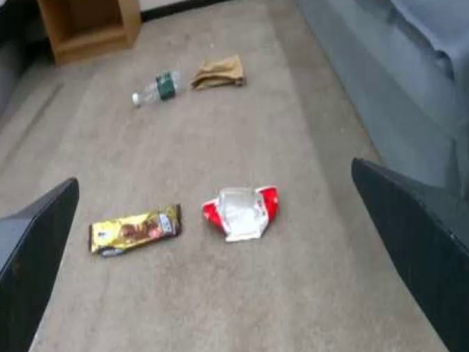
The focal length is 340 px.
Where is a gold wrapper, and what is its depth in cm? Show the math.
Pixel: (116, 236)
Opposite edges: (89, 242), (181, 221)
Size in the image = sqrt((181 - 89)^2 + (242 - 221)^2) = 94 px
True size: about 20.5 cm
Depth = focal length * true size / size in the image = 340 * 20.5 / 94 = 74.1 cm
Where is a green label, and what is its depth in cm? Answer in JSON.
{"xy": [165, 81], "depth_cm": 118.0}
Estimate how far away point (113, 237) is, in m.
0.752
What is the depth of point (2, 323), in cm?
7.3
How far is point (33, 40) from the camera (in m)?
1.982
